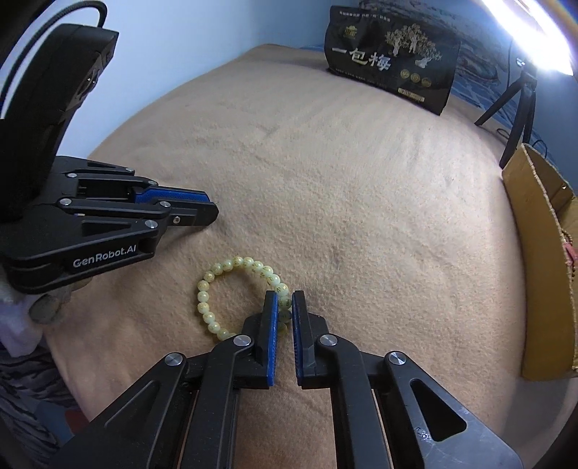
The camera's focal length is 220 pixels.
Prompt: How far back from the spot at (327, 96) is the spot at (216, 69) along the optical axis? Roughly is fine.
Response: 11 centimetres

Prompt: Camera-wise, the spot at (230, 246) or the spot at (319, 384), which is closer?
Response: the spot at (319, 384)

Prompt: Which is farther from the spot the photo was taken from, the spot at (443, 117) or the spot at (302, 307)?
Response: the spot at (443, 117)

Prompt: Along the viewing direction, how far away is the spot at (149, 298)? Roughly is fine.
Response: 14 centimetres

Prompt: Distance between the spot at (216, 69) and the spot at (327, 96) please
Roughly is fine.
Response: 30 centimetres

